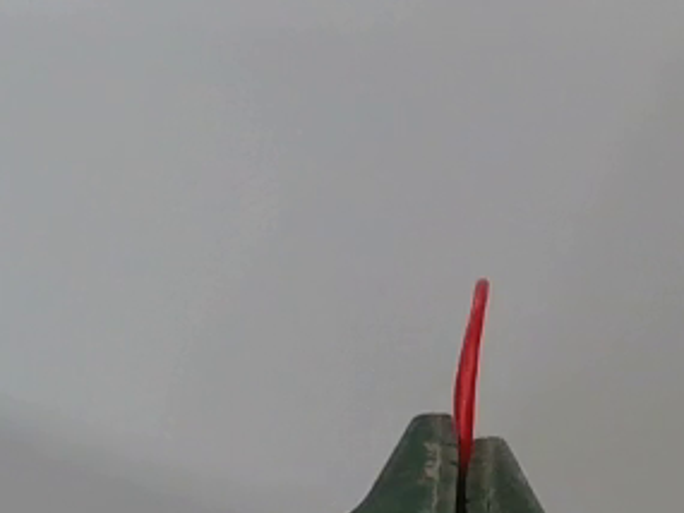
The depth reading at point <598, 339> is 18.4 in.
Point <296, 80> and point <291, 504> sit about 7.8 in from each other.
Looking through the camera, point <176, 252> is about 18.3 in away.
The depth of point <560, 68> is 17.4 in.
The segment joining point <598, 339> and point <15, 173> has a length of 10.4 in.
